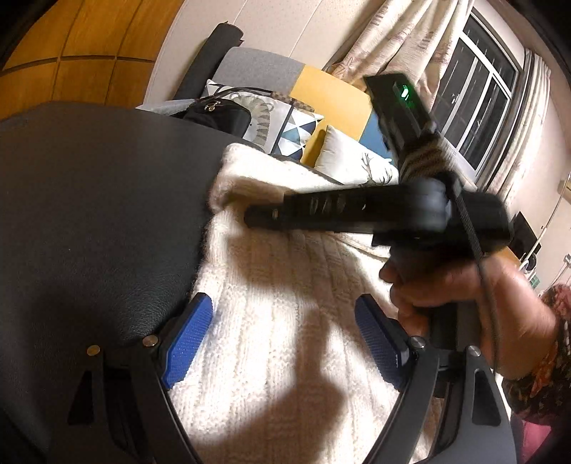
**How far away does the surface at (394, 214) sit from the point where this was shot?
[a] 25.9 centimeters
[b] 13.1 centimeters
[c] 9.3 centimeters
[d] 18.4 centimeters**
[c] 9.3 centimeters

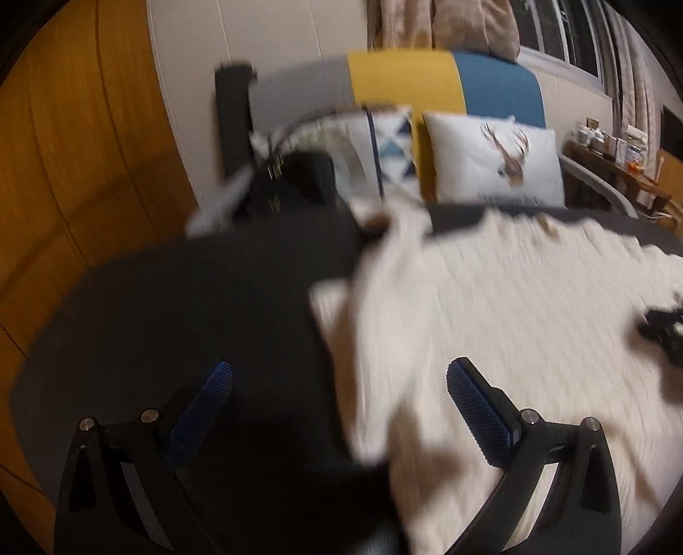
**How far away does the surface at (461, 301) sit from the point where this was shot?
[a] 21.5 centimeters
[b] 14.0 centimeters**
[a] 21.5 centimeters

